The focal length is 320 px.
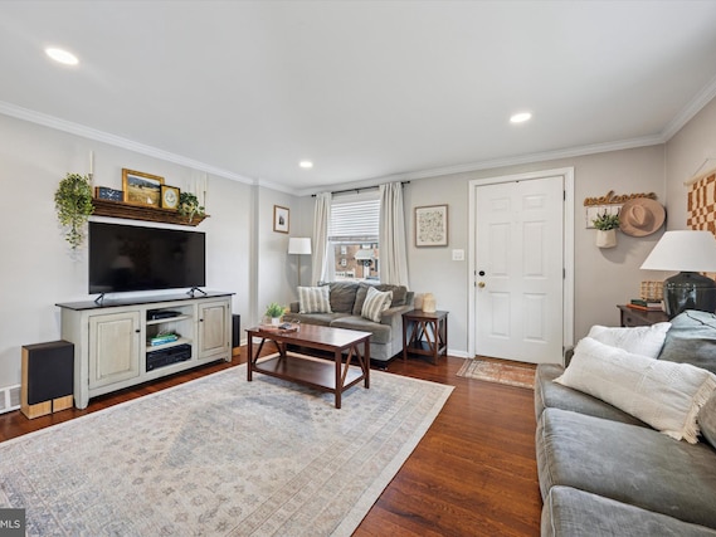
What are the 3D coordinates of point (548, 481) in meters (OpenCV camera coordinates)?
(0.70, 0.79, 1.22)

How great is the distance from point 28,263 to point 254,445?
2.47 metres

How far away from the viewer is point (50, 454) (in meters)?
1.85

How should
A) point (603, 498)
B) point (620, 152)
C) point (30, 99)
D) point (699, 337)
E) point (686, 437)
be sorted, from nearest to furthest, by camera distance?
point (603, 498), point (686, 437), point (699, 337), point (30, 99), point (620, 152)

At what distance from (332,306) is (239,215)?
185cm

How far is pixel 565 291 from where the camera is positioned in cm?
364

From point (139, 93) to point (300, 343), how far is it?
2.33 metres

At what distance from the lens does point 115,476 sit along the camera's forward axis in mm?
1689

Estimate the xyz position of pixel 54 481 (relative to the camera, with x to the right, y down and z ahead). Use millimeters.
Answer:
(-1642, 1149, 1629)

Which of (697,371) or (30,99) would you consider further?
(30,99)

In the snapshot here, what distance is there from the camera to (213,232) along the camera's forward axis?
13.3 feet

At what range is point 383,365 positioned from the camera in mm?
3648

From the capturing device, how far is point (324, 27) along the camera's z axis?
1663 mm

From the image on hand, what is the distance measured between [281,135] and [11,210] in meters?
2.31

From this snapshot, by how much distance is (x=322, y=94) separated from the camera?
2.34 m

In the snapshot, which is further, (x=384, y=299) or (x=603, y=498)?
(x=384, y=299)

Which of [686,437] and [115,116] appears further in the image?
[115,116]

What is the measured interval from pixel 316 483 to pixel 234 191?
379 centimetres

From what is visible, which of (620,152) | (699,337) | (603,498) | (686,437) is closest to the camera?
(603,498)

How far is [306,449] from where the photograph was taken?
2.01 metres

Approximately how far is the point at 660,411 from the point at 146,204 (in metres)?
4.17

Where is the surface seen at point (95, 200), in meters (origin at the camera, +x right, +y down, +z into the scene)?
(-2.43, -0.63, 2.80)

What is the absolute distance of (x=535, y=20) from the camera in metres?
1.68
